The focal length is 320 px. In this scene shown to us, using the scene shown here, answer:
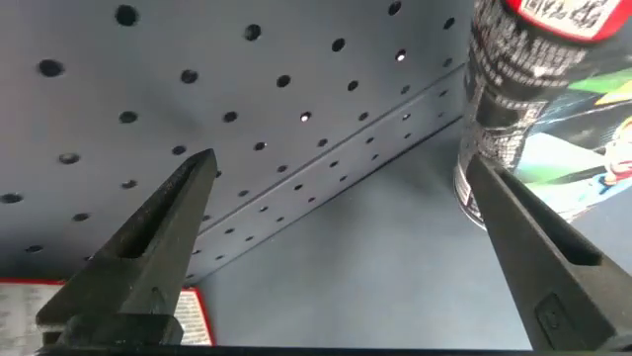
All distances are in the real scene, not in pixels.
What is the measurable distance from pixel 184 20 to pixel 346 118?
0.090m

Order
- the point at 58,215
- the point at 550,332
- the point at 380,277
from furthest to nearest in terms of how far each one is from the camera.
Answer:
the point at 380,277 → the point at 58,215 → the point at 550,332

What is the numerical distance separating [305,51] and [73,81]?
7.3 centimetres

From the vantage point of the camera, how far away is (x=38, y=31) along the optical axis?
7.6 centimetres

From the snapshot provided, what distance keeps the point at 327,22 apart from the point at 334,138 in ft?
0.221

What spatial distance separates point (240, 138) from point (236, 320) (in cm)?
13.5

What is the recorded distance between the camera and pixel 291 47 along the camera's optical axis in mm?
114

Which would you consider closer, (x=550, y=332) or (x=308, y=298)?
(x=550, y=332)

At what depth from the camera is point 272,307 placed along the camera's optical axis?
8.25 inches

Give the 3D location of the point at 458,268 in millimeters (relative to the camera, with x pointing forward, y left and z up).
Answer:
(190, -84, -51)

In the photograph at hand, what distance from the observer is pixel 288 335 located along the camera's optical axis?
199mm

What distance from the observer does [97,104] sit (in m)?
0.097

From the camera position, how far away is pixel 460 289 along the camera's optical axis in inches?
7.32

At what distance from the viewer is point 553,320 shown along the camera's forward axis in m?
0.082

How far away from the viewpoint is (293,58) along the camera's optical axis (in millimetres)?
119

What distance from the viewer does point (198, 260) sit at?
0.209m

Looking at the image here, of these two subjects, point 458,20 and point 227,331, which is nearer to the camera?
point 458,20

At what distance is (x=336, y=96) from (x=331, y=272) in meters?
0.116

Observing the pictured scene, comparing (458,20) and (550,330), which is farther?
(458,20)

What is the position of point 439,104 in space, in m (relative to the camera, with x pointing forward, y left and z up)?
(0.194, -0.075, 0.047)

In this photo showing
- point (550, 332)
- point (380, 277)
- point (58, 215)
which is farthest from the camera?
point (380, 277)

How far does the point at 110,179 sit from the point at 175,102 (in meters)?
0.042

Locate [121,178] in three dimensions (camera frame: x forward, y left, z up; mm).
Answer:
(125, 76, 2)
